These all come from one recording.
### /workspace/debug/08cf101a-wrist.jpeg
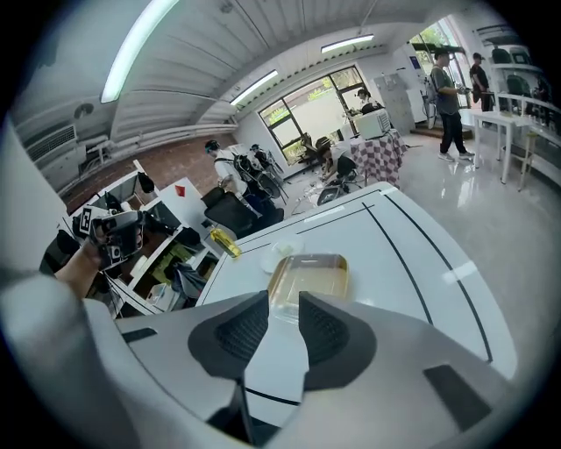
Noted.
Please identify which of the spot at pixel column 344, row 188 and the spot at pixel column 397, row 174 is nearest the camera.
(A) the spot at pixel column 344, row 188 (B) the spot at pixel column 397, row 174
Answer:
(B) the spot at pixel column 397, row 174
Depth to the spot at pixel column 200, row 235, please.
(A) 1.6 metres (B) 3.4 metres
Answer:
(A) 1.6 metres
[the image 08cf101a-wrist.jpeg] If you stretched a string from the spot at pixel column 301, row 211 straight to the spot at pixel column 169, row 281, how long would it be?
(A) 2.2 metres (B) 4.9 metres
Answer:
(A) 2.2 metres
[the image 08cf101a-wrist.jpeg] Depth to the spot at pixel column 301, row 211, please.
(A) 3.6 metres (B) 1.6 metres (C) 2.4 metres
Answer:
(C) 2.4 metres
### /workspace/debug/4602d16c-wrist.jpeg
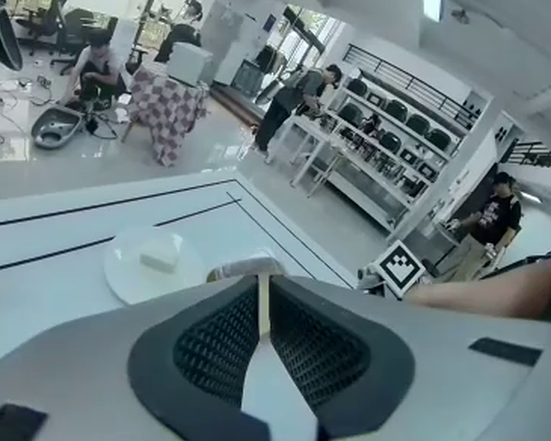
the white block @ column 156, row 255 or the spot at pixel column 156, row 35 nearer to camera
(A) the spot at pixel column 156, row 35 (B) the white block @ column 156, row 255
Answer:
(B) the white block @ column 156, row 255
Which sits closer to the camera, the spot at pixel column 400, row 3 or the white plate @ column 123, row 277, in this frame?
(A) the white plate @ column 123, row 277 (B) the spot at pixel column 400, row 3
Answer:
(A) the white plate @ column 123, row 277
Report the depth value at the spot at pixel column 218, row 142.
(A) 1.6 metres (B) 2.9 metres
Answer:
(B) 2.9 metres
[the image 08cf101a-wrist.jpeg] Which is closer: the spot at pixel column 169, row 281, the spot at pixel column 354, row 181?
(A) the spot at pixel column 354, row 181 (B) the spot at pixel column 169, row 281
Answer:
(B) the spot at pixel column 169, row 281
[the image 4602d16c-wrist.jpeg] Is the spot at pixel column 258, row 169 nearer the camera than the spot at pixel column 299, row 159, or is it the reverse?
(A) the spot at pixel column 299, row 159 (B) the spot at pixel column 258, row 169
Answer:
(B) the spot at pixel column 258, row 169
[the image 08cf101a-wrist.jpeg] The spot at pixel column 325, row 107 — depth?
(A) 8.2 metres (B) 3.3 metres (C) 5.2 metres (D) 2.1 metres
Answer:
(B) 3.3 metres
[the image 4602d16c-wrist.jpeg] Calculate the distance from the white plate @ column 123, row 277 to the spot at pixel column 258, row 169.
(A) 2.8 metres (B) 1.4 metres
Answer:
(A) 2.8 metres
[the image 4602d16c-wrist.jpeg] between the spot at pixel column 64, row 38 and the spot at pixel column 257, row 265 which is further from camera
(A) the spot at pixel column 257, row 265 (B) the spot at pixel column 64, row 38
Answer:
(B) the spot at pixel column 64, row 38
